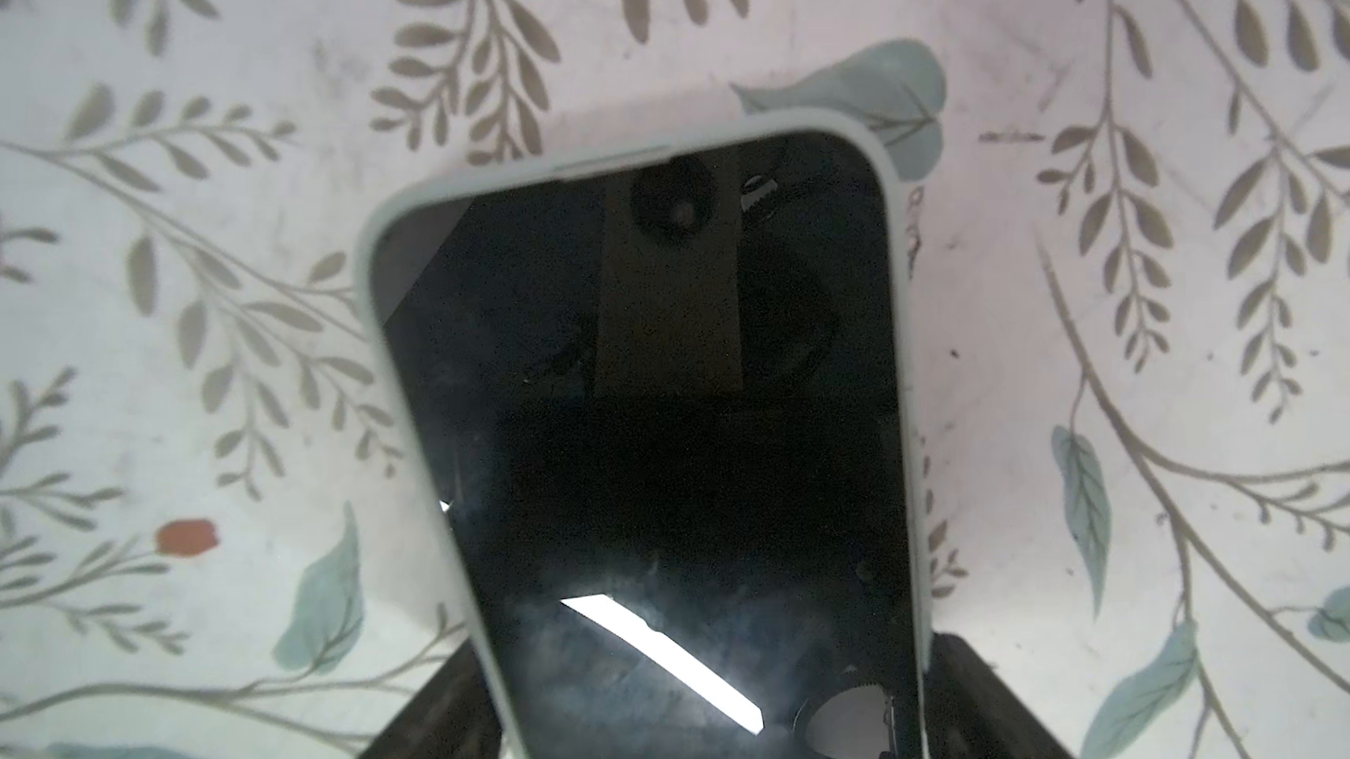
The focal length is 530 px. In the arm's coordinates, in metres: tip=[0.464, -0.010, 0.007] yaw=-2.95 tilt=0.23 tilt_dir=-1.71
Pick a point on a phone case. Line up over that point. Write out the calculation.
Phone case: at (807, 118)
Going straight down, the gripper lands at: (721, 661)
Gap right in the picture ≈ 0.011 m
Gap up in the picture ≈ 0.085 m
Picture right, in the arm's axes = (cos(yaw), sin(yaw)) = (cos(-2.95), sin(-2.95)) = (-0.982, -0.190)
Picture up, in the arm's axes = (-sin(yaw), cos(yaw)) = (0.190, -0.982)
Move = gap right * picture right + gap up * picture up = 0.011 * (-0.982, -0.190) + 0.085 * (0.190, -0.982) = (0.005, -0.086) m
Target = tip + move = (0.464, -0.010) + (0.005, -0.086) = (0.469, -0.096) m
Distance to move = sqrt(0.005^2 + (-0.086)^2) = 0.086 m
Lined up before the move (within 0.02 m)? 0.086 >= 0.02, so no
